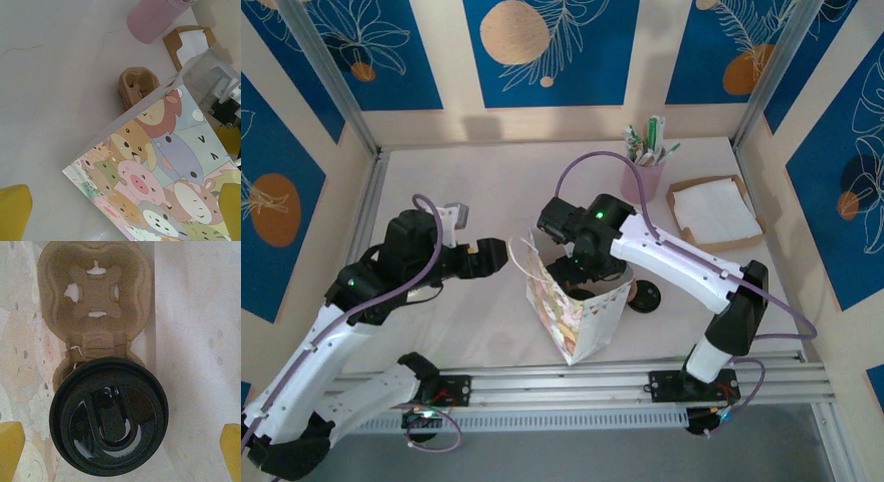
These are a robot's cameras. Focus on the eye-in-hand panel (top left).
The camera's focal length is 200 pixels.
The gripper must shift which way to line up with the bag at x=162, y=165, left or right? Pretty sure it's right.
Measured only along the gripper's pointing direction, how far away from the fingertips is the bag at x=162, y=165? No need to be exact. It's 0.09 m.
